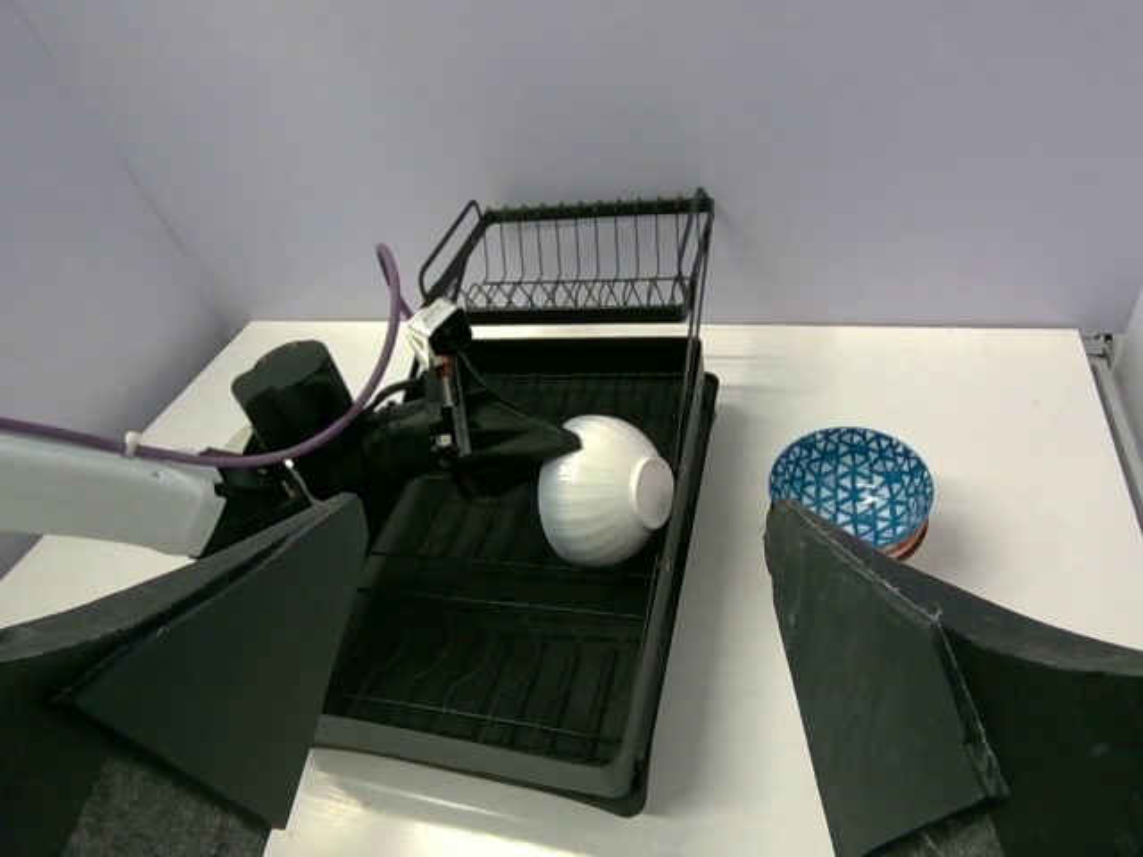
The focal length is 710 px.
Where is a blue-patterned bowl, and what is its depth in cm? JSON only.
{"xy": [854, 477], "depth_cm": 57.9}
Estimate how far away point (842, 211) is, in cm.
71.0
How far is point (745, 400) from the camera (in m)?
0.745
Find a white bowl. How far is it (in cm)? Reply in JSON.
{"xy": [604, 495], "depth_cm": 50.6}
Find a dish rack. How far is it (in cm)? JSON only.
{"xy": [502, 661], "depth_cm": 55.4}
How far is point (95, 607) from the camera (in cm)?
8.7
